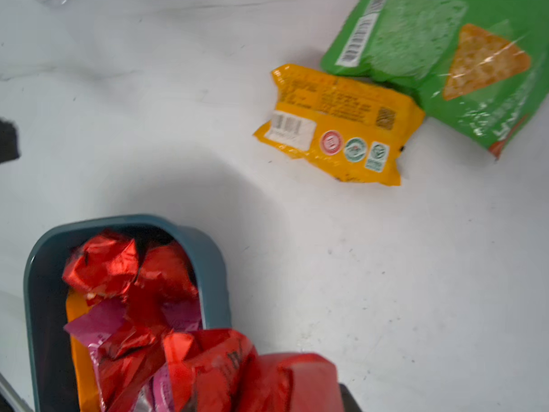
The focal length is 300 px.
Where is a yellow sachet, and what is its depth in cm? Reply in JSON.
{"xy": [343, 123], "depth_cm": 20.6}
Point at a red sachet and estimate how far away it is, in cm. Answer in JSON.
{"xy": [99, 272], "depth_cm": 23.3}
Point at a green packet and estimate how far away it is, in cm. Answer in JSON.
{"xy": [469, 31], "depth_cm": 17.5}
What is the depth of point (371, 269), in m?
0.23
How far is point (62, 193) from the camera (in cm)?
31.0
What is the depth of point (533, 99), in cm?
18.3
